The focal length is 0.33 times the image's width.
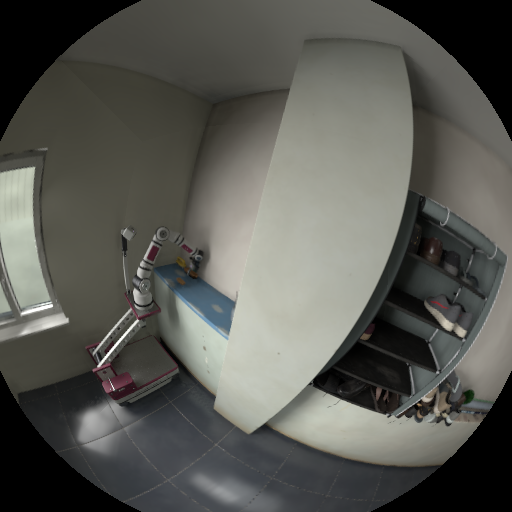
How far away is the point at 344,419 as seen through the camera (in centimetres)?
61.3

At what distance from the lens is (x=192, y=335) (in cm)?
117.5

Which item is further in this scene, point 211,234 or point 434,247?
point 211,234

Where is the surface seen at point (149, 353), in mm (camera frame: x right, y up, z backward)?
(-1095, -1002, -1291)

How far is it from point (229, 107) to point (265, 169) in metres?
0.762

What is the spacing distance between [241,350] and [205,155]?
1451 millimetres

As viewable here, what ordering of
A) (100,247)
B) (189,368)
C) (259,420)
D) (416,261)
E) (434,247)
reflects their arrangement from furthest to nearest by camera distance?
(189,368) → (100,247) → (259,420) → (416,261) → (434,247)

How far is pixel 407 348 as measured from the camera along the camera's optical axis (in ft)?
1.517

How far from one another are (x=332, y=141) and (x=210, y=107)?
4.706 ft

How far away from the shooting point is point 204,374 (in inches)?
48.64

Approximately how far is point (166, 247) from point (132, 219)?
1.469 ft

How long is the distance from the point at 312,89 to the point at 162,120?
1152mm

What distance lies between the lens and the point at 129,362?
1.084 meters

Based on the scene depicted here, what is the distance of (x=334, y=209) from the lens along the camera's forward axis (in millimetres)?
422

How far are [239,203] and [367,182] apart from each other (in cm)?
86.6

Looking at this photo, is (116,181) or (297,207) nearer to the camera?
(297,207)

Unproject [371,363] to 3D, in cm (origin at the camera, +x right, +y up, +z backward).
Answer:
(59.4, -55.3, -60.0)

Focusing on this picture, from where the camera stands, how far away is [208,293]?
1273 millimetres

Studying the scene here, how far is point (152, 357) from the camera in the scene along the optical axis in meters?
1.264

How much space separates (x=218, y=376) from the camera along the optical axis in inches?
43.37

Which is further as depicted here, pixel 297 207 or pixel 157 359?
pixel 157 359

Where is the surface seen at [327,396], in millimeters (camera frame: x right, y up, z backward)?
(414, -813, -676)

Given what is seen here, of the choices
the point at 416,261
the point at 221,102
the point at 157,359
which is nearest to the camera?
the point at 416,261
